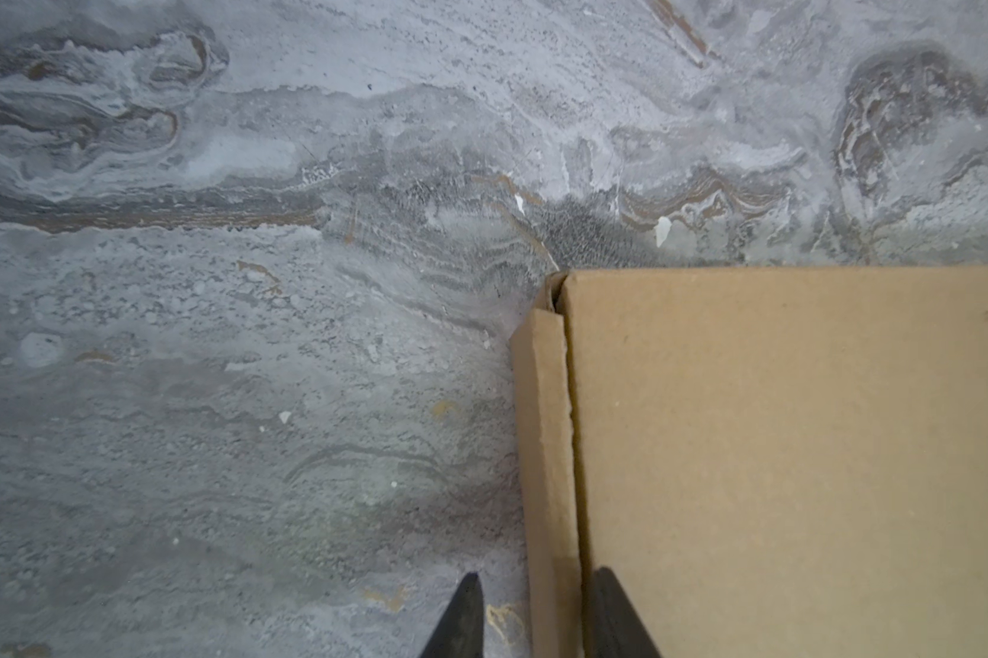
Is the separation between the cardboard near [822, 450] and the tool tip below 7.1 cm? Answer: No
